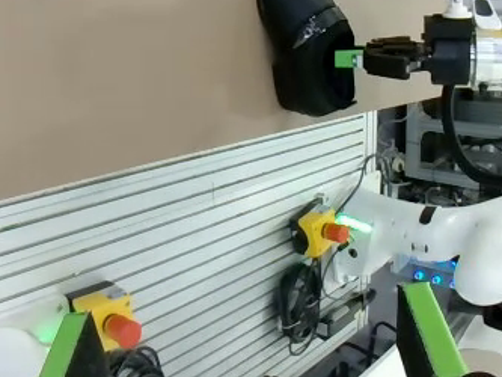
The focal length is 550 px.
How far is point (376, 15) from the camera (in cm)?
92.5
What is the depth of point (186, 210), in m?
0.852
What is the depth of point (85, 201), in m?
0.710
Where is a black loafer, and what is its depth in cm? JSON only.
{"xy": [306, 26], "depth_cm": 67.5}
